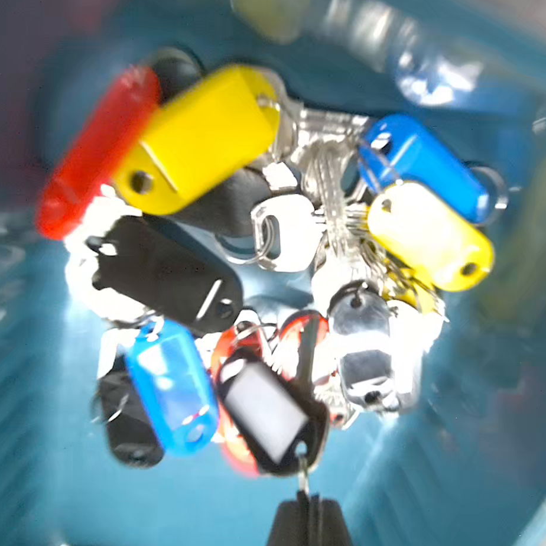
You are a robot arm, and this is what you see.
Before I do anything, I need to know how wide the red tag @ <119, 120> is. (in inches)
0.5in
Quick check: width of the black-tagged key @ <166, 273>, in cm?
2.0cm
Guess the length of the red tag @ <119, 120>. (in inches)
1.9in
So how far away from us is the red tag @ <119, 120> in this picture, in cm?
10.0cm
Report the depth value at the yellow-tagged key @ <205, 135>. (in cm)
10.3cm
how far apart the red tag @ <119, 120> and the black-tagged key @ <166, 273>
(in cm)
3.9cm
